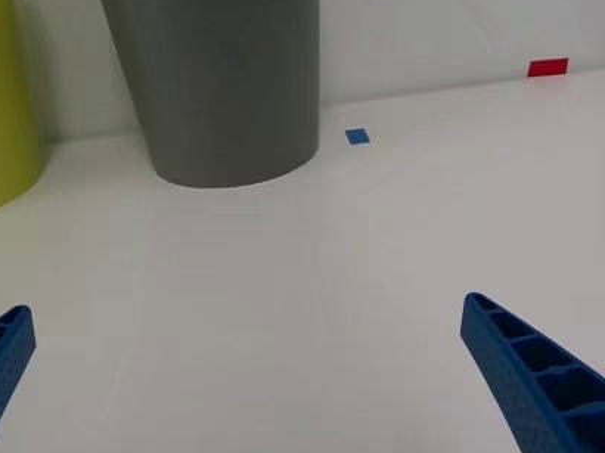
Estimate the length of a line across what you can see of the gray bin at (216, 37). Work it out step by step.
Actual size: about 16.7 cm
Edges: (115, 47), (319, 25)
Size in pixels = sqrt((319 - 115)^2 + (47 - 25)^2) = 205 px
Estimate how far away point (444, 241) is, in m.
0.37
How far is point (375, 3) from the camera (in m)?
0.61
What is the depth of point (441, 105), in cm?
60.2
